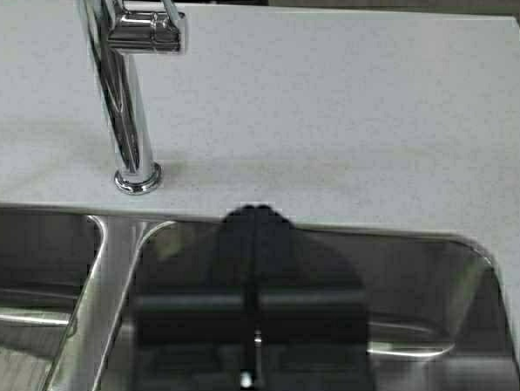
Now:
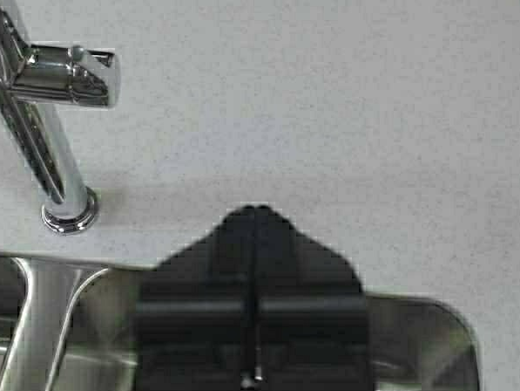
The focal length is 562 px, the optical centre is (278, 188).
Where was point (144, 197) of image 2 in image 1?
[199, 168]
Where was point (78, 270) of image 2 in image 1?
[144, 223]
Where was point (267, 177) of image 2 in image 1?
[303, 152]
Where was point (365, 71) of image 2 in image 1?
[382, 77]
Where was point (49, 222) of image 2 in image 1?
[121, 185]
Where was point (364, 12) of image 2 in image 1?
[379, 38]
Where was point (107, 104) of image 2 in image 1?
[179, 49]
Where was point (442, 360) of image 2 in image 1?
[468, 295]
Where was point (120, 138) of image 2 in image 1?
[179, 129]
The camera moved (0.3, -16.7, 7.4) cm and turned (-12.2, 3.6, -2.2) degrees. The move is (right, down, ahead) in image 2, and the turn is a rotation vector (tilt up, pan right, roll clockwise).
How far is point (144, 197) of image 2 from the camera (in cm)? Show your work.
In image 1: (199, 168)
Lens distortion: small
With the camera's turn undone = (199, 168) rotated by (12.2, -3.6, 2.2) degrees = (163, 41)
Shift in y = 41 − 197 = -156 px
Pixels from centre = 41 − 188 = -147 px
Depth = (focal length × move down − pixels from centre × move ahead) ÷ shift = (562 × (-16.7) − (-147) × 7.4) ÷ (-156) = (-9385.4 − (-1087.8)) ÷ (-156) = -8297.6 ÷ (-156) = 53.2 cm
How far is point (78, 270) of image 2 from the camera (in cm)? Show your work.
In image 1: (144, 223)
Lens distortion: small
With the camera's turn undone = (144, 223) rotated by (12.2, -3.6, 2.2) degrees = (105, 96)
Shift in y = 96 − 270 = -174 px
Pixels from centre = 96 − 188 = -92 px
Depth = (focal length × move down − pixels from centre × move ahead) ÷ shift = (562 × (-16.7) − (-92) × 7.4) ÷ (-174) = (-9385.4 − (-680.8)) ÷ (-174) = -8704.6 ÷ (-174) = 50.0 cm
